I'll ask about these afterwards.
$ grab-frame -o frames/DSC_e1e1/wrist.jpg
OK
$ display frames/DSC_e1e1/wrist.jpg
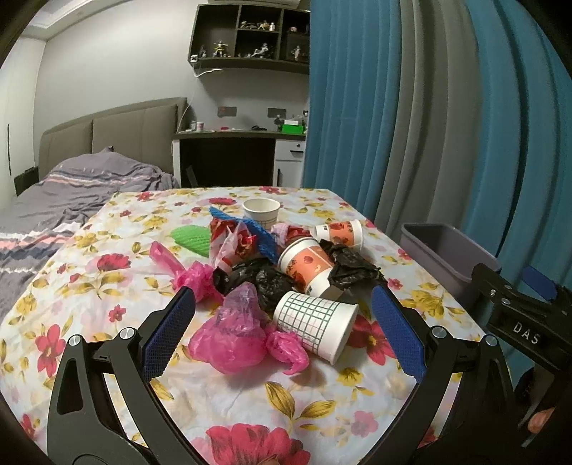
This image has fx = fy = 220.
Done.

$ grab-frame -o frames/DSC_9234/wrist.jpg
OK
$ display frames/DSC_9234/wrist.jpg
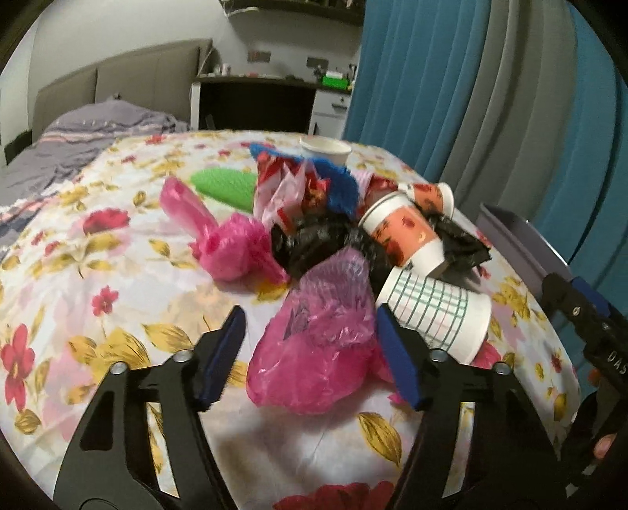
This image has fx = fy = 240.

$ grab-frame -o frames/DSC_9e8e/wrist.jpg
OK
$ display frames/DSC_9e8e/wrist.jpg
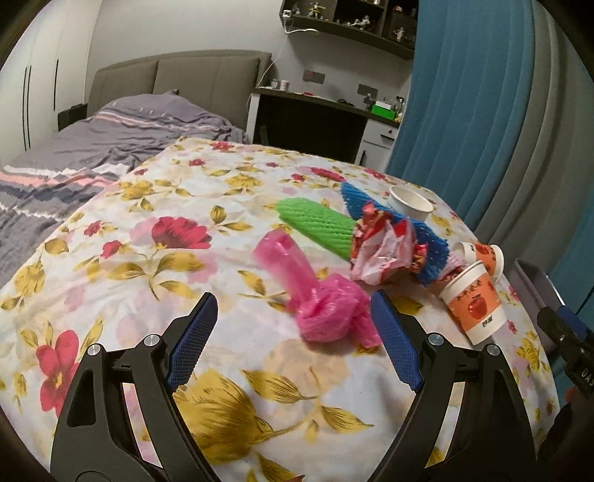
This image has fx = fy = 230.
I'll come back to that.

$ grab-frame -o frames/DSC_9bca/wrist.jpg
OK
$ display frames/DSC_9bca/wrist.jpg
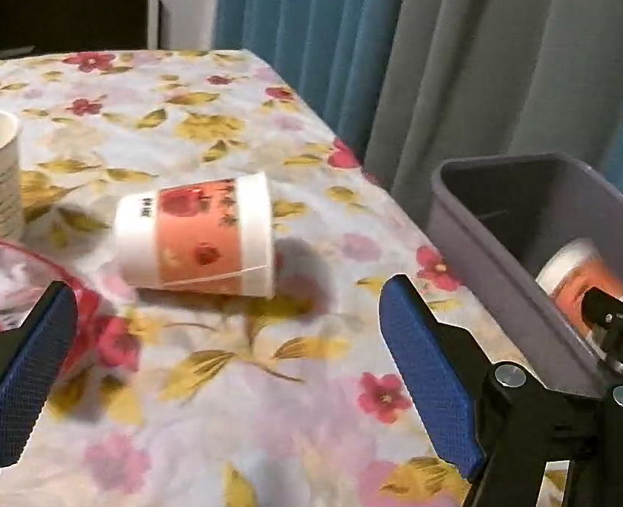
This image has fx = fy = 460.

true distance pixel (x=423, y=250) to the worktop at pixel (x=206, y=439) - 20.3 cm
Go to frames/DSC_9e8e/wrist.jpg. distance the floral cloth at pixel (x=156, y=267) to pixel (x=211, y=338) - 9.7 cm
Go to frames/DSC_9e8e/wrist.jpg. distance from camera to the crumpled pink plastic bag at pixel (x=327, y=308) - 15.2 cm
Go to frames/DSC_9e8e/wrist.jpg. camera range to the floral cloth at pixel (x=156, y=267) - 19.6 cm
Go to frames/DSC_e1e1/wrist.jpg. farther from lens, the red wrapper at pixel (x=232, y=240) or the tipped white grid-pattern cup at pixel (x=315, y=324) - The red wrapper
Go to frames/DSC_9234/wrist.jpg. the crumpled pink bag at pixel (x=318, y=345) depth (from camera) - 10.4 cm
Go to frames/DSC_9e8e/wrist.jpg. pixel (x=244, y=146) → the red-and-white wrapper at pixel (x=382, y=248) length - 48.9 cm
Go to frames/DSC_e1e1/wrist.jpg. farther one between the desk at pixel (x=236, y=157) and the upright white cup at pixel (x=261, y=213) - The desk
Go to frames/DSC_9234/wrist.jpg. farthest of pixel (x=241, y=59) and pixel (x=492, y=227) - Pixel (x=241, y=59)
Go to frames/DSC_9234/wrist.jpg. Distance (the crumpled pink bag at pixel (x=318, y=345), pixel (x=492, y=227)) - 41.3 cm
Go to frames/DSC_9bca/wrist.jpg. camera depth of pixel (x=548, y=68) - 40.2 cm
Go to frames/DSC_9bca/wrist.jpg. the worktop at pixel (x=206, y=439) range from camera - 19.5 cm
